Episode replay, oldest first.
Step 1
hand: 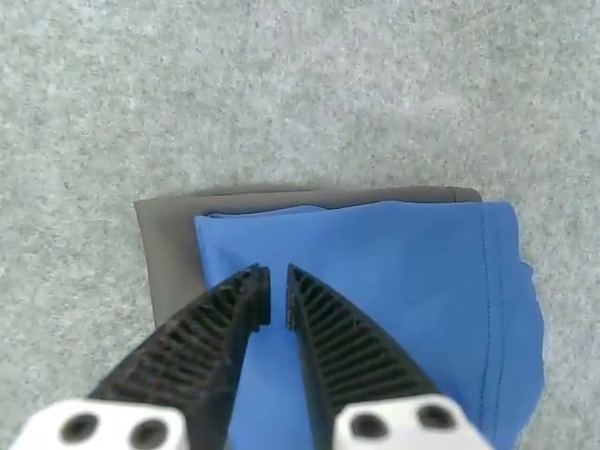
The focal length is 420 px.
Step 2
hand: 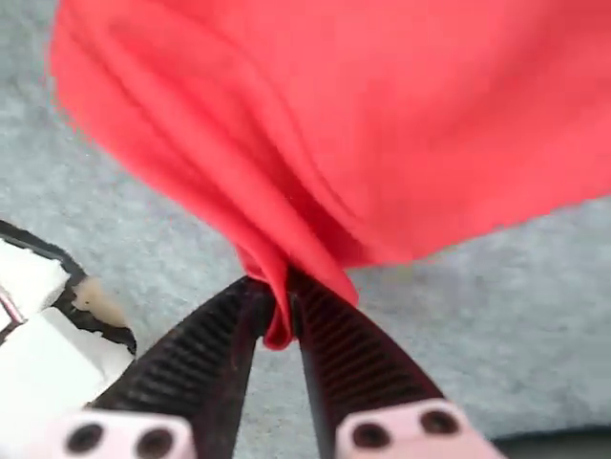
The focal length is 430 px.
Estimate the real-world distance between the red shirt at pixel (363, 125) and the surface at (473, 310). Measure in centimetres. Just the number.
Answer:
6.7
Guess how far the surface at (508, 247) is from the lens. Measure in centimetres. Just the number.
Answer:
11.6
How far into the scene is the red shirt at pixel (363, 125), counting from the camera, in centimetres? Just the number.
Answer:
11.0
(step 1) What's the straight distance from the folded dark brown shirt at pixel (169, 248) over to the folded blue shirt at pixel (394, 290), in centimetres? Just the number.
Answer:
11.1
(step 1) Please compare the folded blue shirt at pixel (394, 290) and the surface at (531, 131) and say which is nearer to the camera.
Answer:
folded blue shirt at pixel (394, 290)
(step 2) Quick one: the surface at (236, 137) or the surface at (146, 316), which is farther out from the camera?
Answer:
surface at (146, 316)
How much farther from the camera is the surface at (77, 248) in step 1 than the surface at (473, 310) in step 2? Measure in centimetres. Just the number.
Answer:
8.3
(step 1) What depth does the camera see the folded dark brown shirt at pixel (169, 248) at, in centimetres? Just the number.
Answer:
21.2
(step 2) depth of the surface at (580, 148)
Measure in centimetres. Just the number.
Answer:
9.6
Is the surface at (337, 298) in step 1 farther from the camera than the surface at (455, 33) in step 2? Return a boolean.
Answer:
True
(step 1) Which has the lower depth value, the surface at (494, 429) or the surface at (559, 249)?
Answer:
surface at (494, 429)
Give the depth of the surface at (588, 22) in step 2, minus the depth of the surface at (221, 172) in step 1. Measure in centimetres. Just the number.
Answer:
-14.1
